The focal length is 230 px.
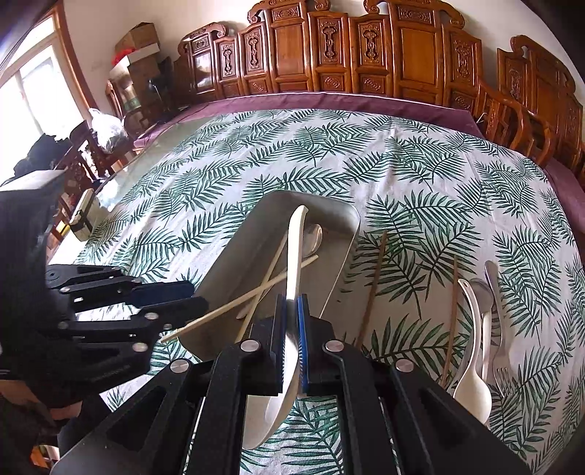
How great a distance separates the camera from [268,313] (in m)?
0.24

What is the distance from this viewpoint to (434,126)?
0.42 m

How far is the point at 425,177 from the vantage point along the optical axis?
0.32 metres

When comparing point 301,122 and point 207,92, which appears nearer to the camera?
point 301,122

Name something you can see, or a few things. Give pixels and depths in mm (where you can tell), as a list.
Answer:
- tray (234, 263): 246 mm
- fork (502, 352)
- white spoon (296, 249): 139 mm

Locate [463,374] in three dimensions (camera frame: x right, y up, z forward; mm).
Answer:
(175, -130, 150)

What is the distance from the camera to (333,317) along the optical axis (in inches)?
8.73

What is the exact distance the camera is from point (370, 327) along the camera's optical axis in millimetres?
208

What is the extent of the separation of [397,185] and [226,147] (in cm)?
40.0

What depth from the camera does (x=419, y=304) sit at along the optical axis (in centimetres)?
21.0

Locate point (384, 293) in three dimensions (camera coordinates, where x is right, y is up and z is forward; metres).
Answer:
(0.101, -0.051, 0.226)

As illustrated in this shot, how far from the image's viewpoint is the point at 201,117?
1.10 metres

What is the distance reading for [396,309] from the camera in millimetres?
213

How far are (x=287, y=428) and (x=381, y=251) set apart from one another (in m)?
0.22

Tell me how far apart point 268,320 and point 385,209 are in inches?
10.17

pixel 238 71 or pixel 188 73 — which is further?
pixel 188 73

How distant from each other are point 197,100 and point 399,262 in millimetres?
1830

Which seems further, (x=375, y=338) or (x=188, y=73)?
(x=188, y=73)
